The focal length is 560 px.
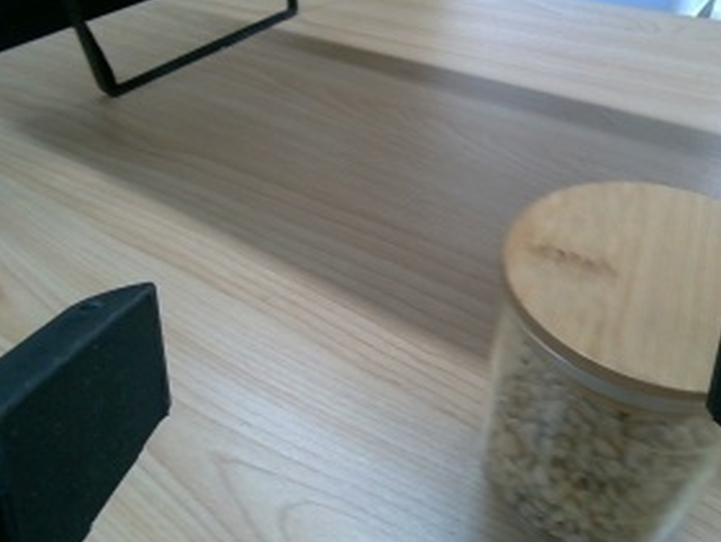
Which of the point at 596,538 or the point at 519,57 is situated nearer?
the point at 596,538

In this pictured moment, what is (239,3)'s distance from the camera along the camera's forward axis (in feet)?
1.696

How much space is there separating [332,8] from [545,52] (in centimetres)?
20.2

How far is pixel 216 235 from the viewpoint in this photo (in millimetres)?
259

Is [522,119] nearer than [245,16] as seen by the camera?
Yes

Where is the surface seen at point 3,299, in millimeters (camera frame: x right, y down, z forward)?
(-151, 12, 243)

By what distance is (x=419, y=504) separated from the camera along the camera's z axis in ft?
0.534

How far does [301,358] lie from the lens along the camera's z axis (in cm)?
20.4

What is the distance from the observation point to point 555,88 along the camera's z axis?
0.344 m

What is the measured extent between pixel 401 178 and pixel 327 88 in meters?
0.114

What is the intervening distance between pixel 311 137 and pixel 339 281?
12.0 centimetres

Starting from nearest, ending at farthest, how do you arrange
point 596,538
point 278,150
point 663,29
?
point 596,538, point 278,150, point 663,29

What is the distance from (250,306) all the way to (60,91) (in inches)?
10.68

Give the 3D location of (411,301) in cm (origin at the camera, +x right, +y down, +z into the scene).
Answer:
(2.0, 1.2, 21.8)

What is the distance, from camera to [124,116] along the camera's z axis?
0.354 metres

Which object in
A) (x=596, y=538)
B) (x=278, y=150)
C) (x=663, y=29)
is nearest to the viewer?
(x=596, y=538)

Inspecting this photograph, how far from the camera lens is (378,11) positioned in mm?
484

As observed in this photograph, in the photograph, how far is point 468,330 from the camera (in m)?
0.206

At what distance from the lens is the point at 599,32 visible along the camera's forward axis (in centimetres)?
42.1

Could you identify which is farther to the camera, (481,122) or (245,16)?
(245,16)

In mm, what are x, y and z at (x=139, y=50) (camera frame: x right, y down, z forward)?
(-167, -167, 429)

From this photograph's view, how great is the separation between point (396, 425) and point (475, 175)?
0.145 metres

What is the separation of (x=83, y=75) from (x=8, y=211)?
0.542 feet
